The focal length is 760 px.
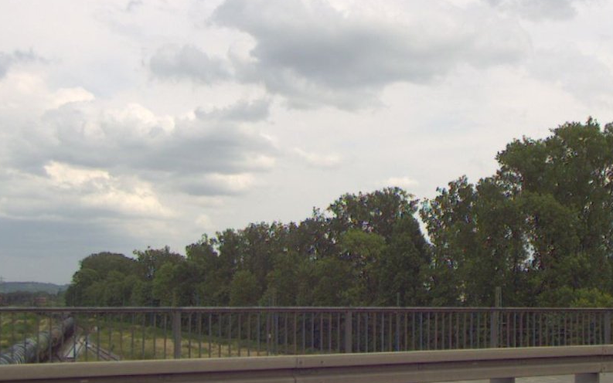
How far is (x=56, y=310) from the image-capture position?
8.67m

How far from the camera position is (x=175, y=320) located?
9.37 meters

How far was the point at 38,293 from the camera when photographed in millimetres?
8581

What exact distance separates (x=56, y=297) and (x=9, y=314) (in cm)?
53

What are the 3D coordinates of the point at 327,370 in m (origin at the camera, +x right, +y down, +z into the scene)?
(0.19, 1.59, 6.92)

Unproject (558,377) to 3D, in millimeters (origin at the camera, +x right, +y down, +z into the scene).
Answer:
(3377, 2395, 9920)

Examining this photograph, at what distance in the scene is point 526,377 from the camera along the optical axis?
9.90m

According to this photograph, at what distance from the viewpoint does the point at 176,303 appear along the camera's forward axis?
9.44 meters

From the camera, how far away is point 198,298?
31.2 ft

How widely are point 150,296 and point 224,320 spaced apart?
3.49ft

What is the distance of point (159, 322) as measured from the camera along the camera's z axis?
9311mm

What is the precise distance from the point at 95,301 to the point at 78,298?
234 millimetres

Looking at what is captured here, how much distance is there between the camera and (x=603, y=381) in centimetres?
968

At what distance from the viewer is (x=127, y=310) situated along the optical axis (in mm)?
9127

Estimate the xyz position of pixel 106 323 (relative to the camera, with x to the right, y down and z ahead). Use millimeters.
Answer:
(-2392, 1519, 9040)

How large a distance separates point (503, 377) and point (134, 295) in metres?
4.44
